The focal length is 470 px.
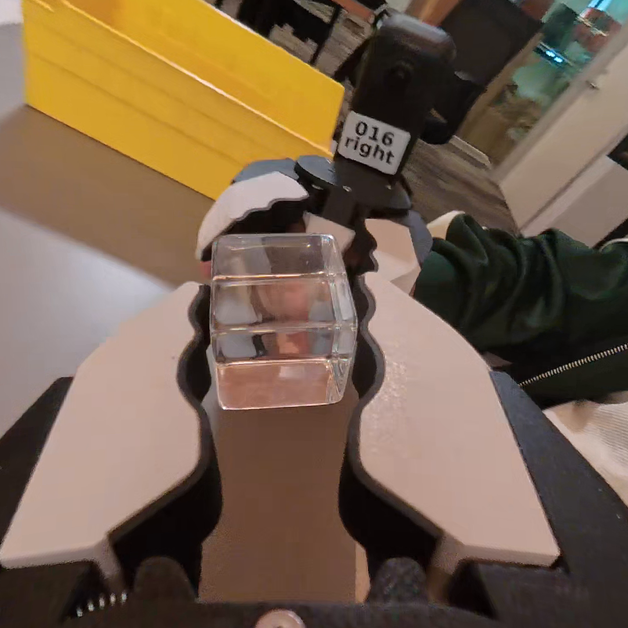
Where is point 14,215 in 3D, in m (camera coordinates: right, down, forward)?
(-0.214, -0.069, 0.320)

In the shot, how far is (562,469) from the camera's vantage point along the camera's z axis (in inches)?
2.98

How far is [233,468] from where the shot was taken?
278 millimetres

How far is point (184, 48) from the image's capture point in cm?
54.3

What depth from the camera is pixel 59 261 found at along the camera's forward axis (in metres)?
0.314

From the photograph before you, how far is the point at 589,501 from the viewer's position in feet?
0.232

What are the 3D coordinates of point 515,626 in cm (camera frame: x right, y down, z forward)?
(2.3, 3.7, 5.5)

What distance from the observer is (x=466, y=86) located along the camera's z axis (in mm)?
2249

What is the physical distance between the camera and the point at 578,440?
0.361 m

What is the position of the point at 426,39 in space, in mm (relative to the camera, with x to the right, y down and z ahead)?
(56, -138, 243)

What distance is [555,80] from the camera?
409.8 cm

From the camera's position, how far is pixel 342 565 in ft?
0.894
